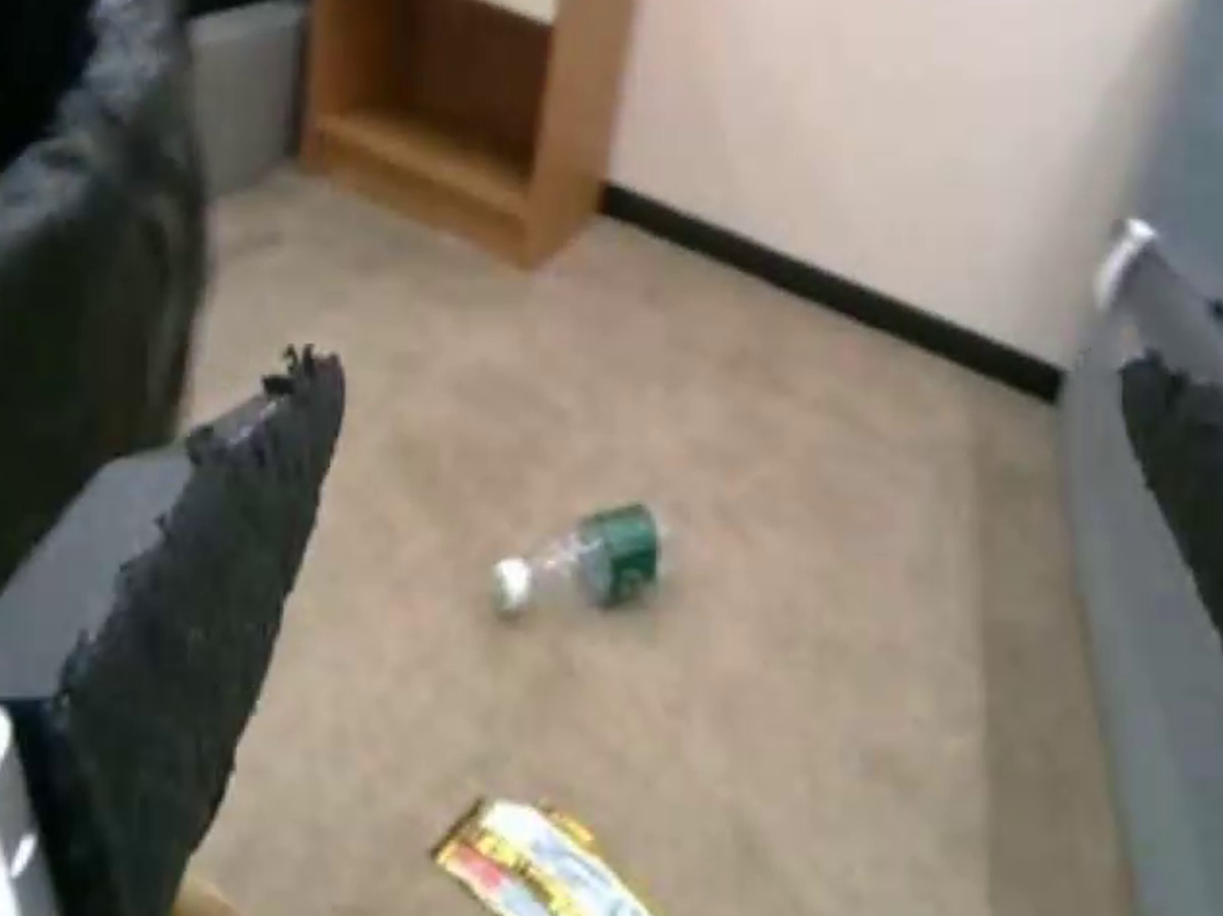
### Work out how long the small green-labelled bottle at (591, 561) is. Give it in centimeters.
15.2 centimeters.

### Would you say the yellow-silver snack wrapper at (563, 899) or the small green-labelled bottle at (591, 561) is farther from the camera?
The small green-labelled bottle is further away.

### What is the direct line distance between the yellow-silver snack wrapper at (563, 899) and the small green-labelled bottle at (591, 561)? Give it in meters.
Estimated: 0.265 meters.

